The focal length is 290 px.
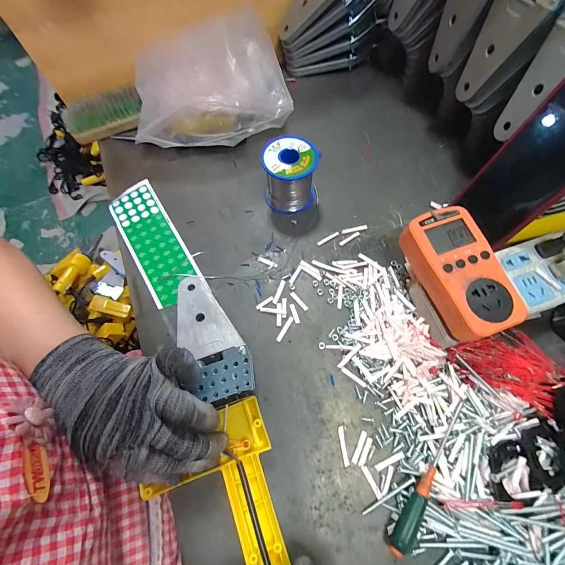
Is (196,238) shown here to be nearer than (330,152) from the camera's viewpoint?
Yes

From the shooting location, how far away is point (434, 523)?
236mm

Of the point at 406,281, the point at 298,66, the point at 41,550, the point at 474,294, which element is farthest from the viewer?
the point at 298,66

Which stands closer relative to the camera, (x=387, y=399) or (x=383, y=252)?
(x=387, y=399)

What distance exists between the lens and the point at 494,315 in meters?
0.25

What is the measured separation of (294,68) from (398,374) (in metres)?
0.50

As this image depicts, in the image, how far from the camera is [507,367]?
286 mm

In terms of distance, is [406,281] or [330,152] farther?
[330,152]

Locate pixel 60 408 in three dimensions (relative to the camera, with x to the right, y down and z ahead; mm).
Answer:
(-175, 100, 227)

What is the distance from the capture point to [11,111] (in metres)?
1.77

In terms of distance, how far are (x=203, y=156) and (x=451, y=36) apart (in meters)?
0.35

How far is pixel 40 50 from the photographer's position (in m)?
0.39

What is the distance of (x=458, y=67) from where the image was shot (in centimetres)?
38.5

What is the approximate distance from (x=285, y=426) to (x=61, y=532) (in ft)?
0.59

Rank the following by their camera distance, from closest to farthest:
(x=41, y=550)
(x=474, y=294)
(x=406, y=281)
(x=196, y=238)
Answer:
(x=41, y=550) → (x=474, y=294) → (x=406, y=281) → (x=196, y=238)

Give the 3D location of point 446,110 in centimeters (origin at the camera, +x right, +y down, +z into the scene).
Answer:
(25.2, -26.1, 45.1)

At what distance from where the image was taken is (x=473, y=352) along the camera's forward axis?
0.30m

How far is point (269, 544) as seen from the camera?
228 mm

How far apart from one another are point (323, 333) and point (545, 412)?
23.0 centimetres

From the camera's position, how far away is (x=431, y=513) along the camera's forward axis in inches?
9.39

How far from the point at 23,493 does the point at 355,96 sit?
60.1 cm

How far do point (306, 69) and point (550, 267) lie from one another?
1.514 ft

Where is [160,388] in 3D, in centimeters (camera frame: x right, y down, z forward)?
(-9.2, 8.1, 21.8)
